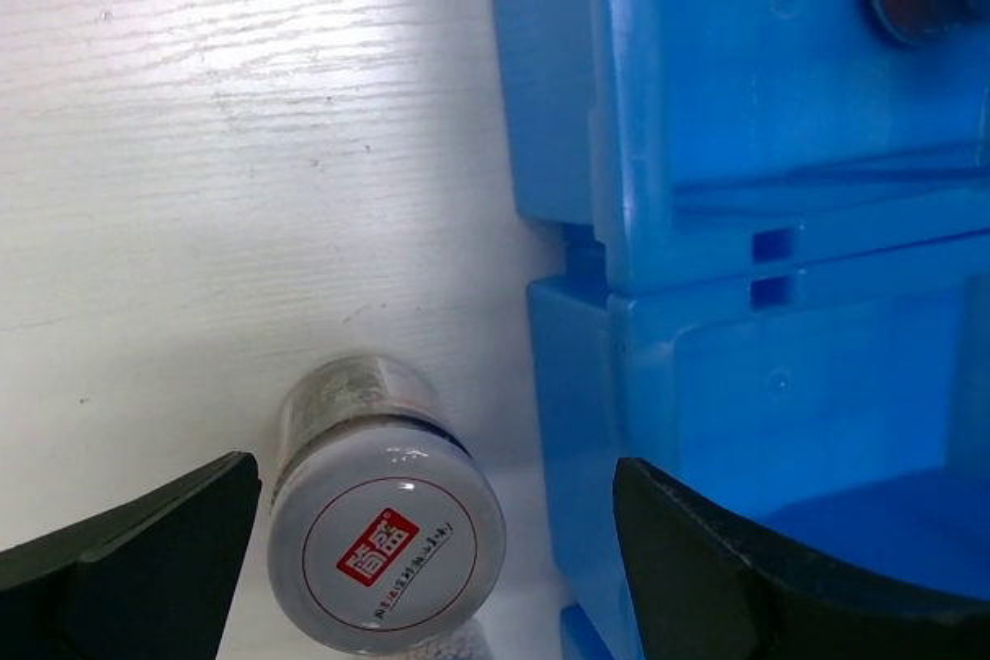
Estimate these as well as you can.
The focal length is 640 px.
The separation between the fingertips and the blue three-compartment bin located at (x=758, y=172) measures 0.193 meters.
